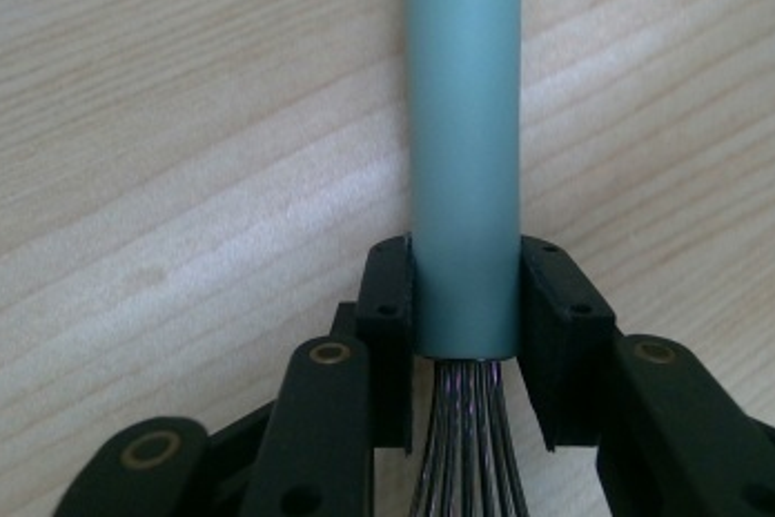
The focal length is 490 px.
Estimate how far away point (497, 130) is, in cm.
8.3
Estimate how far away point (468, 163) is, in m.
0.082
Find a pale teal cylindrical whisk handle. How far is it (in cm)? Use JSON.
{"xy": [462, 14], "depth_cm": 8.0}
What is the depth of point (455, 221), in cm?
8.3
